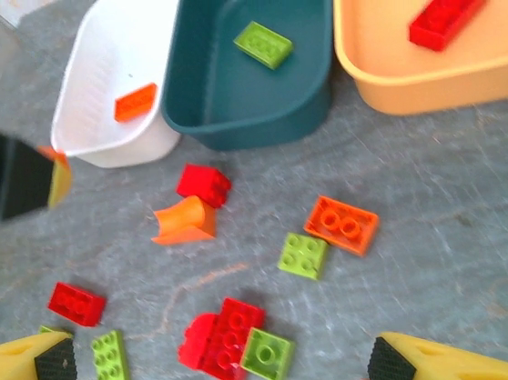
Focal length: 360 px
Find the depth of the green brick seen at (268, 354). Answer: From the lens, the green brick seen at (268, 354) is about 27.8 cm away.
Distance of the orange bin seen at (446, 76) relative to the green brick seen at (268, 354)? Answer: The estimated distance from the orange bin seen at (446, 76) to the green brick seen at (268, 354) is 23.5 cm.
To pick up the green brick seen at (268, 354), how wide is it across? Answer: The green brick seen at (268, 354) is approximately 3.6 cm in width.
